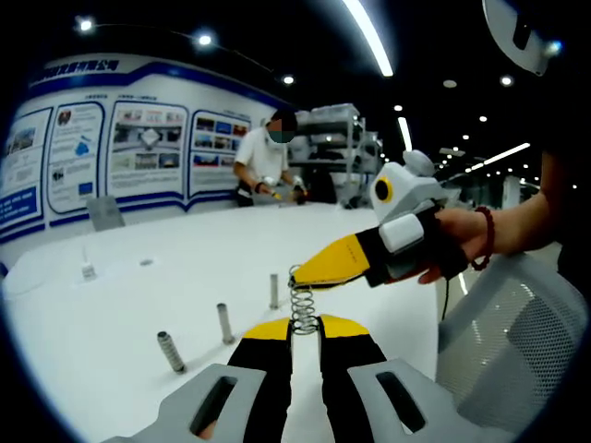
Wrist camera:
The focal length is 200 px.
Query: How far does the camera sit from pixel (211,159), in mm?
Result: about 2213 mm
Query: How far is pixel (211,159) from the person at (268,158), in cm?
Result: about 112 cm
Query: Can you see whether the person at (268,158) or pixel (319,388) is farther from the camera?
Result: the person at (268,158)
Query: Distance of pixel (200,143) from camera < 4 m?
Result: yes
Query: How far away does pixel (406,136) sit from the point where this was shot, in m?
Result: about 4.44 m
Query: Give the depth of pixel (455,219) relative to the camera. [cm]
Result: about 15 cm
